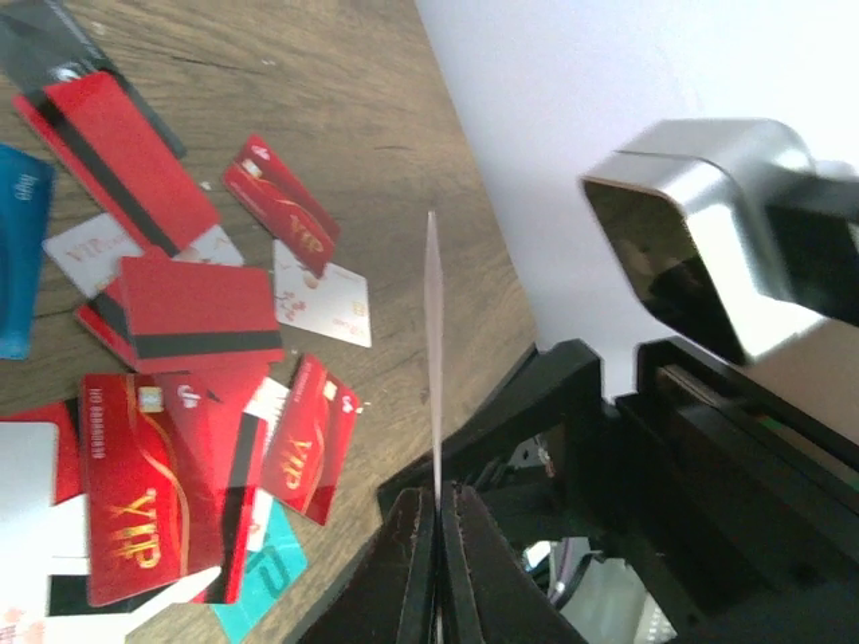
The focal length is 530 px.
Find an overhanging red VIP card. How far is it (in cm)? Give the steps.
Pixel: (144, 423)
Edges: (146, 376), (156, 586)
Size in pixels = √((156 - 146)² + (586 - 376)²) = 210 px
Actual size ≈ 8.5 cm
Distance from the camera = focal length · actual size / size in pixels = 530 · 8.5 / 210 = 21.5 cm
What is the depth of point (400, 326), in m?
0.412
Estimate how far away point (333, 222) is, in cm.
37.5
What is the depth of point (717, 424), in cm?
11.7
